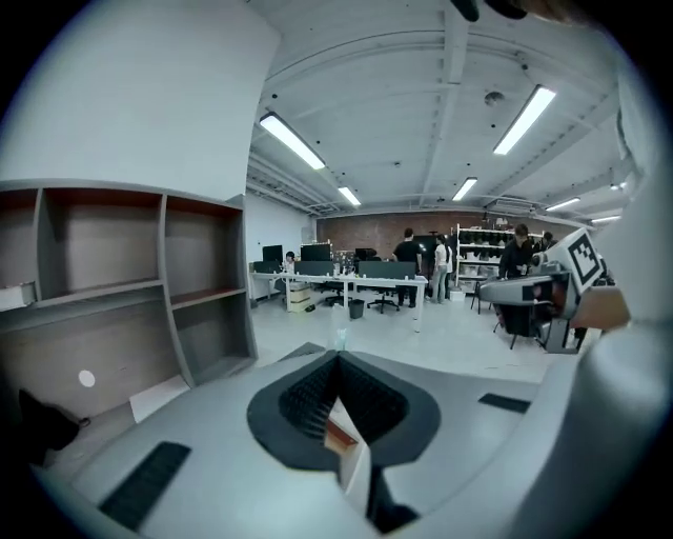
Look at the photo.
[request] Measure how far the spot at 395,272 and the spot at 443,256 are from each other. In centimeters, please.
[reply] ~183.5 centimeters
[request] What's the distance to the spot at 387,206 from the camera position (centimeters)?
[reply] ~476.3 centimeters
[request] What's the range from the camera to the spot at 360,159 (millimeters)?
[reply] ~2636 millimeters
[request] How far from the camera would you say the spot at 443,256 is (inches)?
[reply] ~123.7 inches
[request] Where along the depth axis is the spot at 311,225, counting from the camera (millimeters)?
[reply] ~5733 millimeters
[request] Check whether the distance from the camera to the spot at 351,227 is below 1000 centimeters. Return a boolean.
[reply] true
